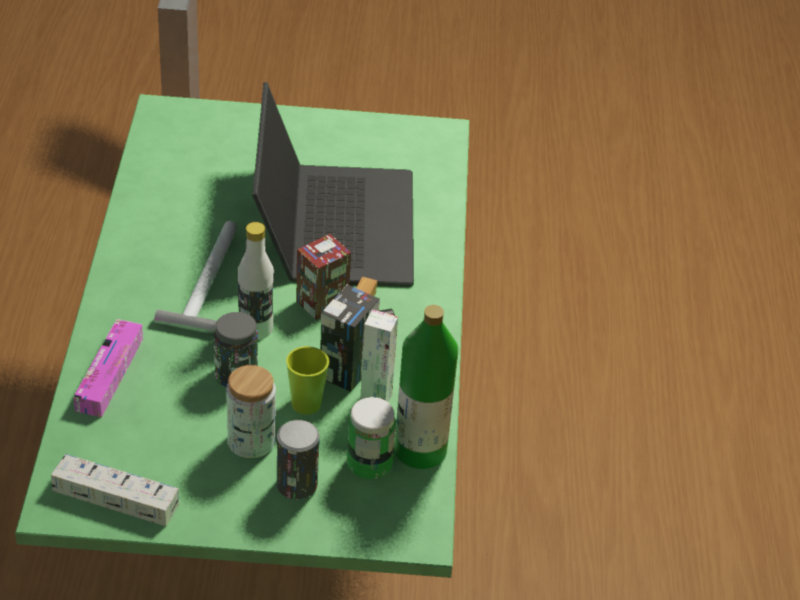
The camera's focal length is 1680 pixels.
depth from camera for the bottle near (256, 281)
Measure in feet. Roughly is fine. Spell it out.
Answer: nine feet
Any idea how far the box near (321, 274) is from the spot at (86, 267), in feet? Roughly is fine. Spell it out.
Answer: five feet
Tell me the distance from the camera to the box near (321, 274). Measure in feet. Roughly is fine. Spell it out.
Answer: ten feet
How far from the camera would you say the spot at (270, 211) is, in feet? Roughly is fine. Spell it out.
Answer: ten feet
